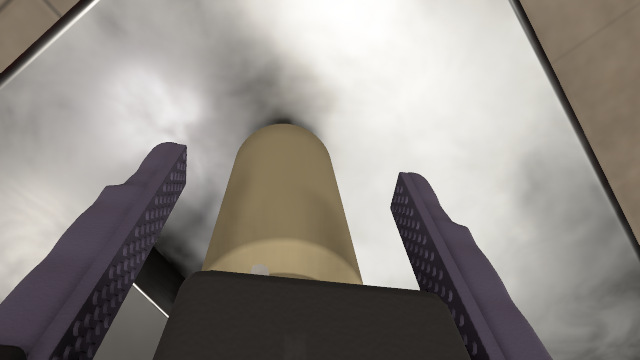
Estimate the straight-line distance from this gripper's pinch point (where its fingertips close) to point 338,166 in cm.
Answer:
16.1

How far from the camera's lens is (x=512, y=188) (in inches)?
13.61

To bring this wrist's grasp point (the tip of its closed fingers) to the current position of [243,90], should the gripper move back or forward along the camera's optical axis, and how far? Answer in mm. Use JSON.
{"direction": "forward", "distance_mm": 131}

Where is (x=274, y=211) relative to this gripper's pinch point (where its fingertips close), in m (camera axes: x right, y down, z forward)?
(-0.008, 0.014, 0.012)

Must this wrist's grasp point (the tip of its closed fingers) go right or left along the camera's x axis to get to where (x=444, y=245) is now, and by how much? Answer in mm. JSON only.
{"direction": "right", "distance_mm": 46}

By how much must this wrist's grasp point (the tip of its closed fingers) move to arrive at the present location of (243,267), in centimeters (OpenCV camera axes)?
(-1.7, 3.2, -1.4)

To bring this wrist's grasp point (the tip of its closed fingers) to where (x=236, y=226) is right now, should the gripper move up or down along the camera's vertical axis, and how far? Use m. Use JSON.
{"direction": "down", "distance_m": 0.020}

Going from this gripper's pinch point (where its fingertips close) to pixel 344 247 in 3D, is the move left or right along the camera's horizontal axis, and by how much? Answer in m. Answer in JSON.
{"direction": "right", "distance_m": 0.020}

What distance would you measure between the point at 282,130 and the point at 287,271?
5.78 inches

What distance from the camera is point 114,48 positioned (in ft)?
0.928

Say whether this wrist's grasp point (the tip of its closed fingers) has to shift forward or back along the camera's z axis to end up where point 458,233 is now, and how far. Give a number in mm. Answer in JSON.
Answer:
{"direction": "back", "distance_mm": 38}

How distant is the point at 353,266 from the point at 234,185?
87 mm

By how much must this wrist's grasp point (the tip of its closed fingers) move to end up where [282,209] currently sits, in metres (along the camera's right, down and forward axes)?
(-0.005, 0.013, 0.013)

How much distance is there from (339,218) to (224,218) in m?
0.053

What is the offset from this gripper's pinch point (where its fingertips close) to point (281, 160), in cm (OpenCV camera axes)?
(-1.0, -1.0, 6.5)

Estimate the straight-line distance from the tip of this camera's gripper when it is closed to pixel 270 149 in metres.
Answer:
0.086

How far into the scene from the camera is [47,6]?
99.5cm

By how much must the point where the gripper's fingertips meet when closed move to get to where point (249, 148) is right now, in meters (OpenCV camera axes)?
(-0.033, -0.019, 0.101)

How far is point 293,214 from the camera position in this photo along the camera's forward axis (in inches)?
7.03

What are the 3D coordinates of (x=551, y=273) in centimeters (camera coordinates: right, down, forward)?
(20.5, 8.3, 38.3)
